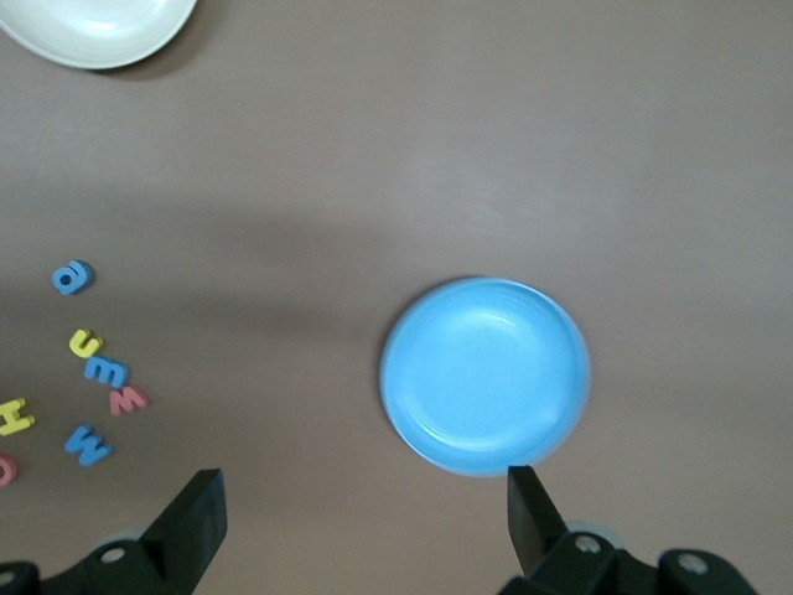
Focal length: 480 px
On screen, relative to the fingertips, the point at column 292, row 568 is lower.
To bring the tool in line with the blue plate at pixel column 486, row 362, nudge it right.
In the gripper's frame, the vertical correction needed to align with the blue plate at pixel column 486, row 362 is 3.9 cm down.
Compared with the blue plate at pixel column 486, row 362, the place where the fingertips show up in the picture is lower.
